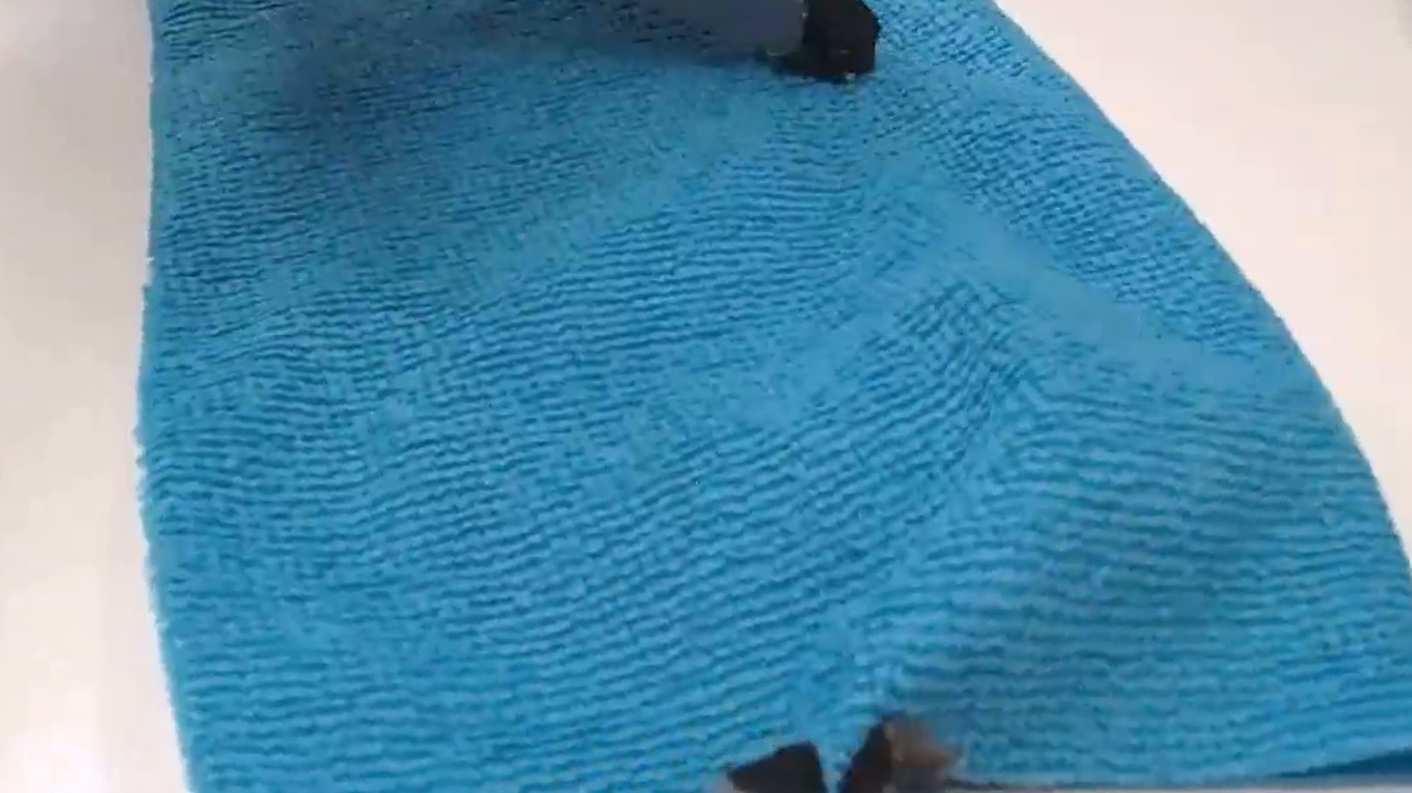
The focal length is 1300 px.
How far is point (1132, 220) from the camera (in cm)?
19.5
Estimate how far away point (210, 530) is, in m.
0.146
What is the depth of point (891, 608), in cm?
13.4
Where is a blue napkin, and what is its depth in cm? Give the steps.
Pixel: (632, 411)
Opposite edges: (147, 535), (1226, 257)
Apparent span = √((1226 − 147)² + (535 − 257)²) = 1114 px
Actual span ≈ 14.8 cm
Depth = focal length × actual span / apparent span = 1300 × 14.8 / 1114 = 17.3 cm
